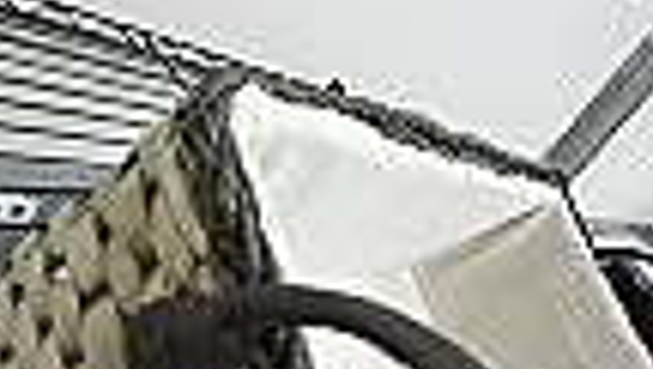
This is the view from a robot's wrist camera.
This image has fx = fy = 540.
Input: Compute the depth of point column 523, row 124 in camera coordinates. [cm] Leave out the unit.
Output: 150.3
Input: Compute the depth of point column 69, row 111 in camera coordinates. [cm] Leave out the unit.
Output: 70.7
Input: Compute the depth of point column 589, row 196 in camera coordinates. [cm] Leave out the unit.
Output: 250.1
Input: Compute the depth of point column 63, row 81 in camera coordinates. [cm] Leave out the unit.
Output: 69.5
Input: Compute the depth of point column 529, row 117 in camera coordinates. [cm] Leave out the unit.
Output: 148.9
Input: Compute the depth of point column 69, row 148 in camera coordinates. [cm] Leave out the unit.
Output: 72.8
